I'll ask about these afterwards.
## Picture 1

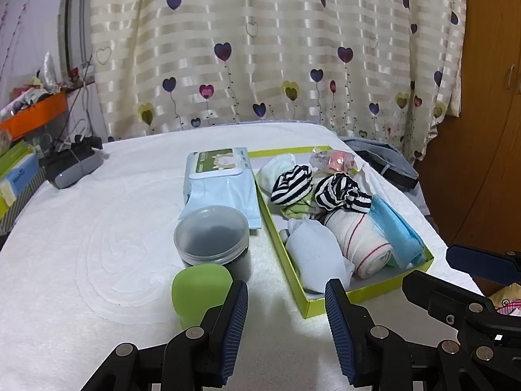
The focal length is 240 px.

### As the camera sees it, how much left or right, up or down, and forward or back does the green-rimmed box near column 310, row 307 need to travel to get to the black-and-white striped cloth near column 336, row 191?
3.3 cm right; 10.3 cm up; 5.5 cm forward

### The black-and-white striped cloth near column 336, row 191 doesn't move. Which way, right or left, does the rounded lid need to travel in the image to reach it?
right

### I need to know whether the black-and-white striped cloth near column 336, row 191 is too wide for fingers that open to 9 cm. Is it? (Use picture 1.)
no

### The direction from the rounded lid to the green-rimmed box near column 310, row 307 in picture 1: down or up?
down

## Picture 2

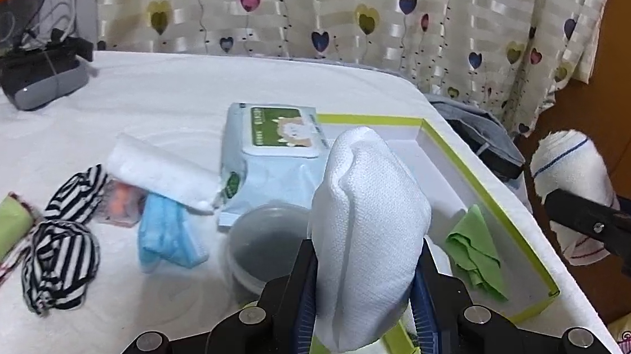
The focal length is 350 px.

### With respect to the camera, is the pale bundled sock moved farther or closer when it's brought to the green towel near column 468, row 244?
farther

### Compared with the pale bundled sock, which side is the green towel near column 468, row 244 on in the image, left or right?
right

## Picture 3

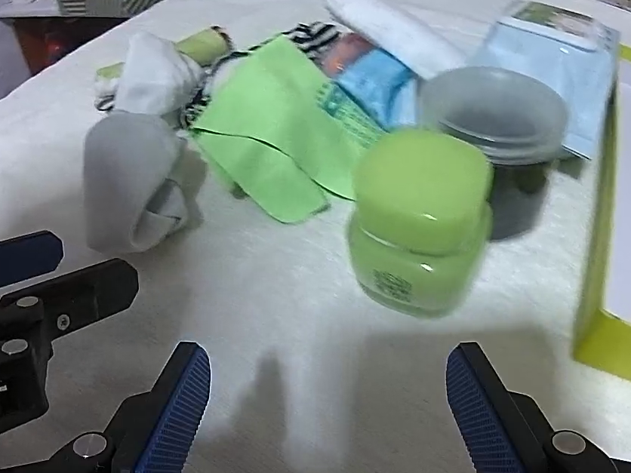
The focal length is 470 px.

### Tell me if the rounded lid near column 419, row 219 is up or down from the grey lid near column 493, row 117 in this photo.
down

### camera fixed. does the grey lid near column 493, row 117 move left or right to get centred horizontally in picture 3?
left

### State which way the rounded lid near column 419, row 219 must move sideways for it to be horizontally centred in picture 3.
left

